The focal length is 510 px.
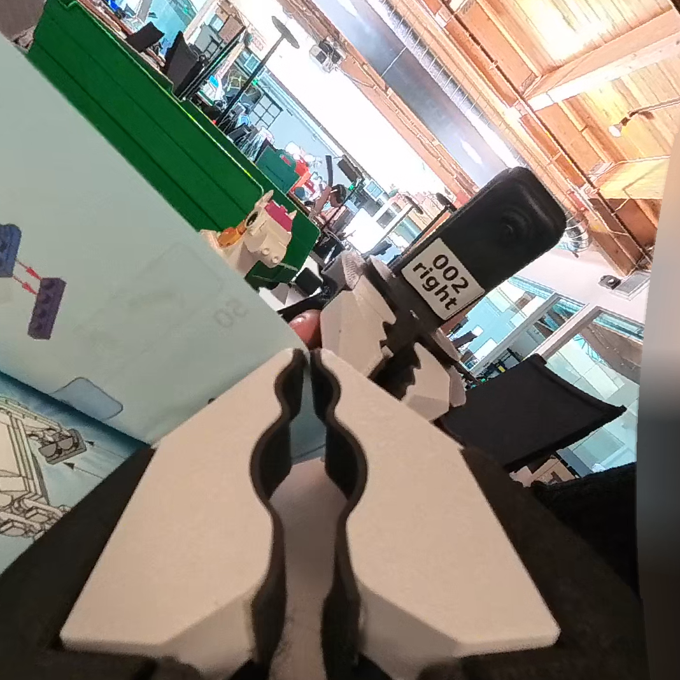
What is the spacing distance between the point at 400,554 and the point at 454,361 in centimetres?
20.2

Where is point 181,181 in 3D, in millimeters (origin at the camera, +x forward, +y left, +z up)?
(482, 146, 138)

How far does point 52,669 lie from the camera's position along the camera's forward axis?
0.06 metres

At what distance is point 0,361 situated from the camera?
0.16 m

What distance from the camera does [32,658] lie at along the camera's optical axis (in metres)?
0.06

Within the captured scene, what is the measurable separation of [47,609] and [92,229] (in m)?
0.10

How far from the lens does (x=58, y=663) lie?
0.06m

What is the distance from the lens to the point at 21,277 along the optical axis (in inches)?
5.44

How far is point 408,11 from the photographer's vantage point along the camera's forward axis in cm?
548.3

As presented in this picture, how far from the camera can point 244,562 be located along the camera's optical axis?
2.74 inches

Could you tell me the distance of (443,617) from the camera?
0.06m

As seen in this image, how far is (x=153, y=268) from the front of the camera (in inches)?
5.38

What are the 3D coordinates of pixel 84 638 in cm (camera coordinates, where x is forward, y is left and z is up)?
(5.8, 3.2, -3.8)

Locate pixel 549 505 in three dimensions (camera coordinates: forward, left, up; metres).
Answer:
(0.266, -0.110, -0.090)
